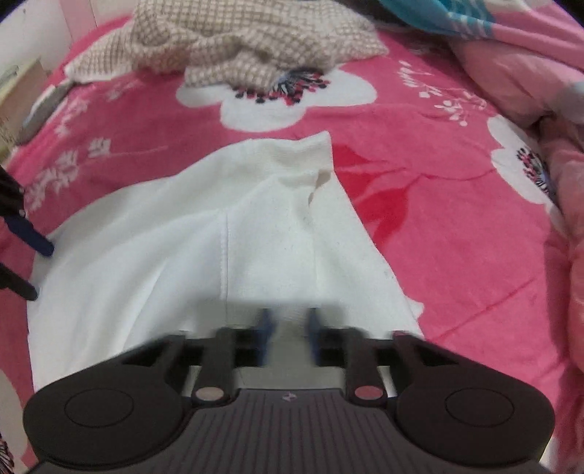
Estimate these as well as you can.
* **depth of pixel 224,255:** 14cm
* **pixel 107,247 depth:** 14cm
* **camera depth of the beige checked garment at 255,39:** 25cm
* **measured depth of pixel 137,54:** 24cm
